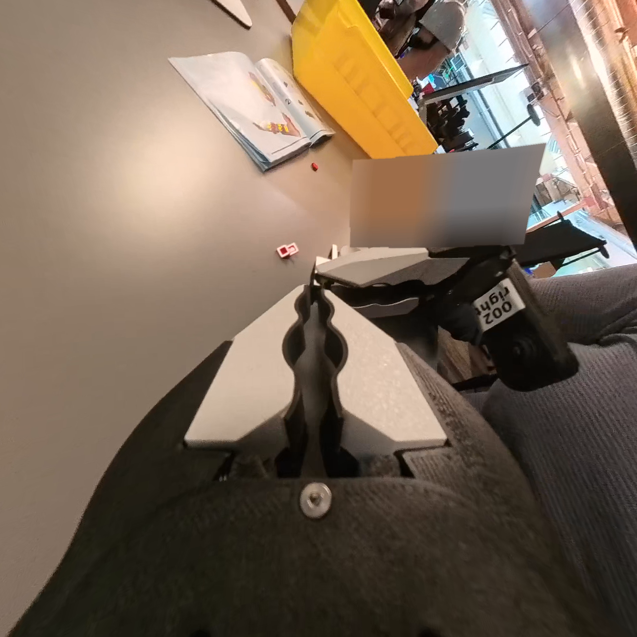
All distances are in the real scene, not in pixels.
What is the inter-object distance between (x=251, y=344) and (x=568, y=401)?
0.27 m

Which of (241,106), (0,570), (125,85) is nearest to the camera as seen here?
(0,570)

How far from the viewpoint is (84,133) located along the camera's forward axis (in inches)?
5.35

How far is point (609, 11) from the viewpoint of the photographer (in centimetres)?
364.4

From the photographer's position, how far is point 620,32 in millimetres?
3723

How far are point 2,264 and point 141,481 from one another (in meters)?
0.10

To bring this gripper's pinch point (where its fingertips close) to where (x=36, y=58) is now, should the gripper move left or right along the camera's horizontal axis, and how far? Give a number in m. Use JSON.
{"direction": "left", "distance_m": 0.141}

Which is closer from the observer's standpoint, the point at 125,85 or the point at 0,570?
the point at 0,570

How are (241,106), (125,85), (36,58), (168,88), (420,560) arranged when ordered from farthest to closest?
1. (241,106)
2. (168,88)
3. (125,85)
4. (36,58)
5. (420,560)

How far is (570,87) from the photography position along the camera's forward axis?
4.38 metres

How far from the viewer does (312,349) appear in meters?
0.19

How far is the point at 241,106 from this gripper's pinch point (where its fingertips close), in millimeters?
218

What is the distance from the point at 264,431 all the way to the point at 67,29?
250mm

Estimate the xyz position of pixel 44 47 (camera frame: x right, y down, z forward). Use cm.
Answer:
(-14.3, -14.1, 13.9)

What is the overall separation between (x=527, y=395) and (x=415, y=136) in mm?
473

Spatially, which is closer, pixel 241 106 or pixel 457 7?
pixel 241 106

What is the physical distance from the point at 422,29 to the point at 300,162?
1.75m

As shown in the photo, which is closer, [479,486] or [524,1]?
[479,486]

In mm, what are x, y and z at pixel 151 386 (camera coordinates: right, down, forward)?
(-70, 28, 112)

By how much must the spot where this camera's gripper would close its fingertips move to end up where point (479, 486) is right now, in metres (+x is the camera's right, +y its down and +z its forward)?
(0.034, 0.050, -0.096)

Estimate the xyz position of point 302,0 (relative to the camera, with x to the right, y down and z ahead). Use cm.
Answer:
(-4.0, -77.8, 65.4)

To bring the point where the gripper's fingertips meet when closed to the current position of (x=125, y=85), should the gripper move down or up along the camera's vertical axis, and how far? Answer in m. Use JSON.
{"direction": "up", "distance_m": 0.131}

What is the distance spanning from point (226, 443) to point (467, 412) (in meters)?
0.06

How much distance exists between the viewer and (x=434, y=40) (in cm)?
135.6

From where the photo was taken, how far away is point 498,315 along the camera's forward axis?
211mm

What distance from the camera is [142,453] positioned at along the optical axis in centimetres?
6.1

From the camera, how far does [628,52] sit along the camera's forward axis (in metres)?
3.78
